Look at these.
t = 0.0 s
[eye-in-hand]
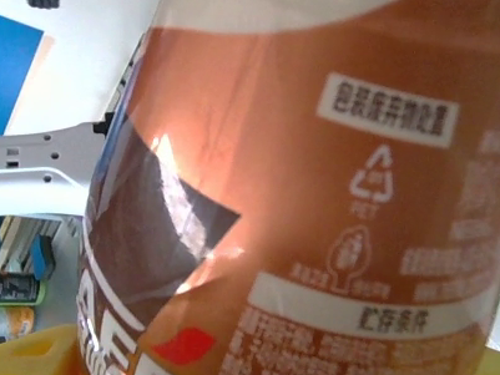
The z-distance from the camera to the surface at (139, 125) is 0.052 m.
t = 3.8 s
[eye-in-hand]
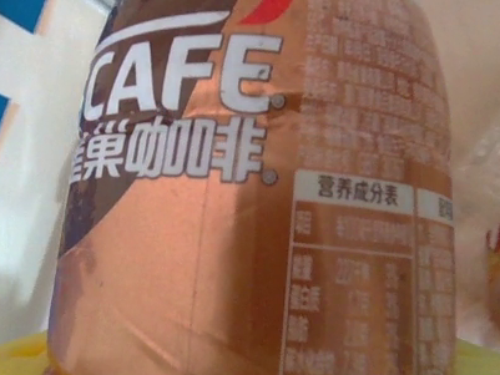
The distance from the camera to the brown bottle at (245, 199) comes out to 0.059 m.
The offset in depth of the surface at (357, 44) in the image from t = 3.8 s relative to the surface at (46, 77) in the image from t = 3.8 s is -0.695 m.
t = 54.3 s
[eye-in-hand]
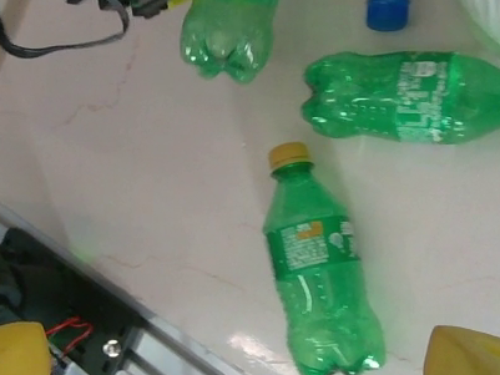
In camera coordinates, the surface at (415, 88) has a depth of 0.302 m.
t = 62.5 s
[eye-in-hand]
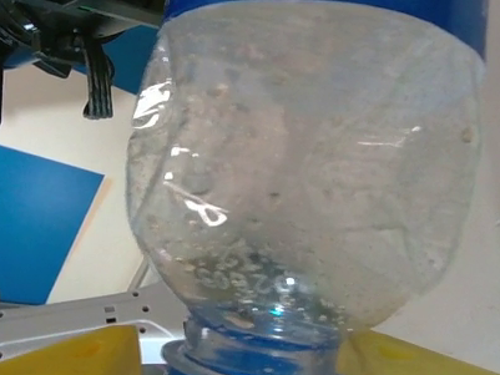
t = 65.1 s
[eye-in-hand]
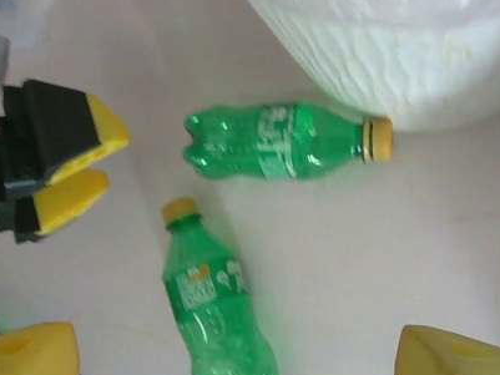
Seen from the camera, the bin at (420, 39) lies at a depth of 0.224 m.
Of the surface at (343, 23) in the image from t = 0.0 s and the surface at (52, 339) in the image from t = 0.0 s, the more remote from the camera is the surface at (52, 339) in the image from t = 0.0 s.
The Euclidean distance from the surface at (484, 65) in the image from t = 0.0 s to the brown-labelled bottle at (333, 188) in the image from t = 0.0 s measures 0.016 m.
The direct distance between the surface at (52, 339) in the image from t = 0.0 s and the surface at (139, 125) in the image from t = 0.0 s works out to 0.049 m.
